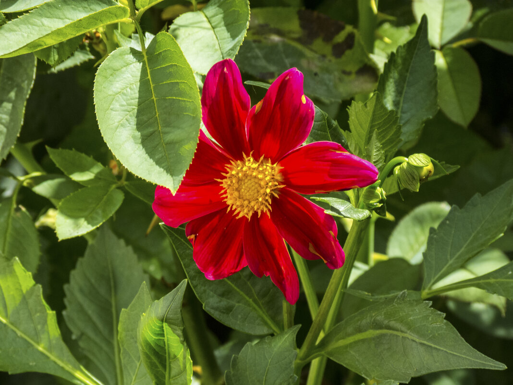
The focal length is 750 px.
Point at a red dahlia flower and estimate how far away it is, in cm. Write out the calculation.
Location: (259, 182)
Endpoints: (233, 61), (262, 274)
Size in the image = √((262 − 233)² + (274 − 61)²) = 215 px
True size ≈ 7.8 cm
Distance = focal length × true size ÷ size in the image = 750 × 7.8 ÷ 215 = 27.2 cm
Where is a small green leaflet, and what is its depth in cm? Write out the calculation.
Location: (150, 110)
Endpoints: (139, 52), (171, 190)
Size in the image = √((171 − 139)² + (190 − 52)²) = 142 px
True size ≈ 4.7 cm
Distance = focal length × true size ÷ size in the image = 750 × 4.7 ÷ 142 = 24.8 cm
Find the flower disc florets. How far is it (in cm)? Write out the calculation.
Location: (250, 185)
Endpoints: (228, 209), (272, 163)
Size in the image = √((272 − 228)² + (209 − 163)²) = 64 px
True size ≈ 2.3 cm
Distance = focal length × true size ÷ size in the image = 750 × 2.3 ÷ 64 = 27.0 cm
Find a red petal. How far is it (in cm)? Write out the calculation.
Location: (225, 107)
Endpoints: (220, 61), (235, 158)
Size in the image = √((235 − 220)² + (158 − 61)²) = 98 px
True size ≈ 3.5 cm
Distance = focal length × true size ÷ size in the image = 750 × 3.5 ÷ 98 = 26.8 cm
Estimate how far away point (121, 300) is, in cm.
33.3
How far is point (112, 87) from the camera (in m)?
0.256
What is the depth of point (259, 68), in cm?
34.8
